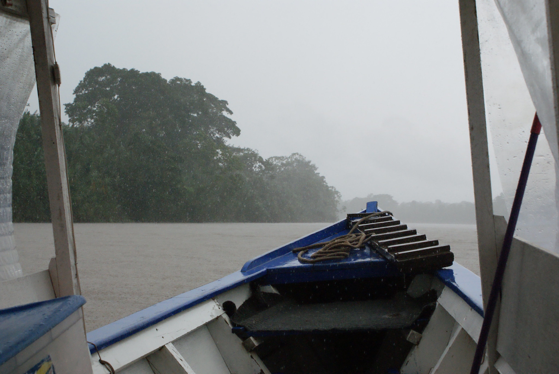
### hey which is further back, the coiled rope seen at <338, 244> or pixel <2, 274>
Checking the coiled rope seen at <338, 244> against pixel <2, 274>, the farther from the camera turns out to be the coiled rope seen at <338, 244>.

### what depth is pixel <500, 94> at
In this image, the depth of pixel <500, 94> is roughly 1.79 meters.

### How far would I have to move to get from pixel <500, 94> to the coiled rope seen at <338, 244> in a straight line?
The straight-line distance between pixel <500, 94> and the coiled rope seen at <338, 244> is 1.75 meters.

